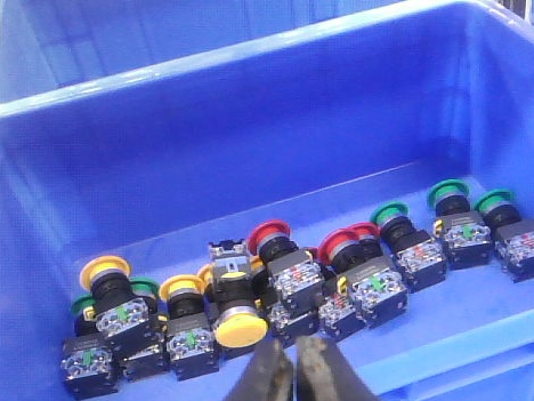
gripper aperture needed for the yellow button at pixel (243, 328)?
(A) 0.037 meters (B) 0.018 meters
(A)
